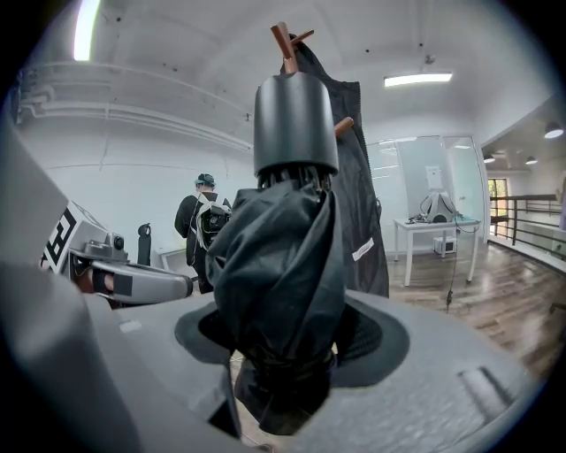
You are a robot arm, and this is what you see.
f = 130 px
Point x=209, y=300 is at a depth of 73 millimeters.
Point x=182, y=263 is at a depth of 2041 millimeters.
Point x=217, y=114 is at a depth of 2240 millimeters.
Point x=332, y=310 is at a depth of 69 millimeters.
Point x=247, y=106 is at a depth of 2440 millimeters.
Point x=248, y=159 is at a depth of 3559 millimeters.
